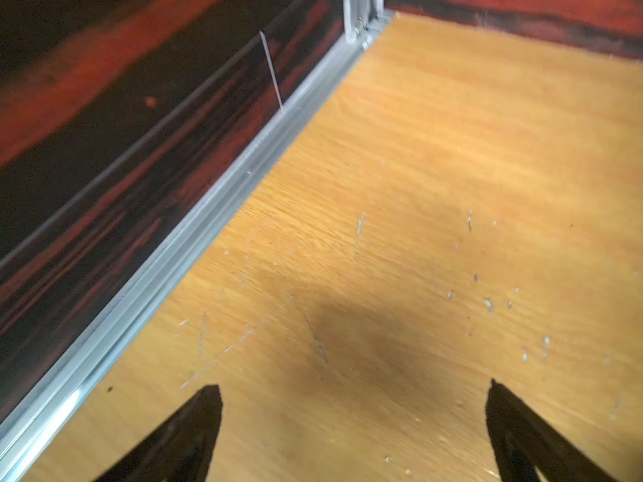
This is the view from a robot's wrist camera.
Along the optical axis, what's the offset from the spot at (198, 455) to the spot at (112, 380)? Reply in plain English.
98 millimeters more distance.
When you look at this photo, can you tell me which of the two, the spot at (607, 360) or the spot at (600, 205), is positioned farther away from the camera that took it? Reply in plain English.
The spot at (600, 205) is further away.
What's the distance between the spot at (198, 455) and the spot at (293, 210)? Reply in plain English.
Looks like 165 millimeters.
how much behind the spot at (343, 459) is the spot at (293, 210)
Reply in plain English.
Just about 82 millimeters.
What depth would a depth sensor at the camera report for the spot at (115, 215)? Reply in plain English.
Its depth is about 225 millimeters.
